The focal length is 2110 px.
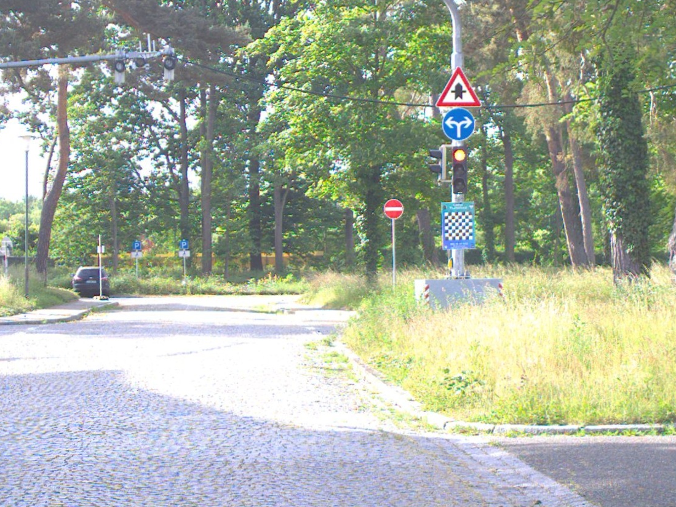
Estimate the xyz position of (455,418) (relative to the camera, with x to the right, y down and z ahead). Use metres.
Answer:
(1.14, 1.59, 20.44)

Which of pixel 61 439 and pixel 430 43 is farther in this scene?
pixel 430 43

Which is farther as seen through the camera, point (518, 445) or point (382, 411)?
point (382, 411)

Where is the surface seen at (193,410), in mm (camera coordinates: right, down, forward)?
(-1420, 1534, 20664)

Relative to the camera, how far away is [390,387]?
87.7 ft

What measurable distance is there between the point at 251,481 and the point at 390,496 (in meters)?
1.16

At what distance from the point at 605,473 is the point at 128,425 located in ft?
17.1

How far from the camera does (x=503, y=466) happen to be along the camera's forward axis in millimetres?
16333

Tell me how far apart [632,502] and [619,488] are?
0.78 metres

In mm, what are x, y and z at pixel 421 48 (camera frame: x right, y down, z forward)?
(2704, -6603, 68650)

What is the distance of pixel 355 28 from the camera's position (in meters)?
66.0

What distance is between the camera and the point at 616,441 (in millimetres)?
18067

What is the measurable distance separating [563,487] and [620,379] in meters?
5.39

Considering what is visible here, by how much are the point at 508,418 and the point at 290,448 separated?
3.49m

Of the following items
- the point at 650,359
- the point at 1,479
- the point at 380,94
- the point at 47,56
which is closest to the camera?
the point at 1,479

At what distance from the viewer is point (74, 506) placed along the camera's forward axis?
12653 millimetres

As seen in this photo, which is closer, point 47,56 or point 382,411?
point 382,411

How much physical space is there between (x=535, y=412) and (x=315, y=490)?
594 centimetres

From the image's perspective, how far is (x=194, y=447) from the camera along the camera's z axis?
16771mm

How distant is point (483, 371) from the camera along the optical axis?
2169cm

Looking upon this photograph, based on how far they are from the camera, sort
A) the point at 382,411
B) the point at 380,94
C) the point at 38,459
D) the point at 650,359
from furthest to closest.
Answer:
the point at 380,94
the point at 382,411
the point at 650,359
the point at 38,459

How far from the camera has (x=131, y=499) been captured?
42.7 feet

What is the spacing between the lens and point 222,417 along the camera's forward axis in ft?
64.8
